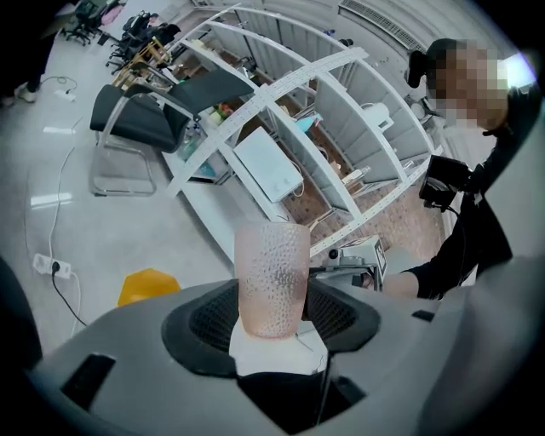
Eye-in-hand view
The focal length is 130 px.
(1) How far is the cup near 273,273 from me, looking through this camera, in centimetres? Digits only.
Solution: 8.7
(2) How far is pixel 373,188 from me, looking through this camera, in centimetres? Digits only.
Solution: 99.2
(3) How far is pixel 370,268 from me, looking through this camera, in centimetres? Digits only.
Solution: 16.8
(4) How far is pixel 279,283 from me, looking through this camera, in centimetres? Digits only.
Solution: 8.7
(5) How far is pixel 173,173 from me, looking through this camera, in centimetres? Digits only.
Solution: 87.6
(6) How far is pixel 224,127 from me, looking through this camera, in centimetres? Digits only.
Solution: 75.2
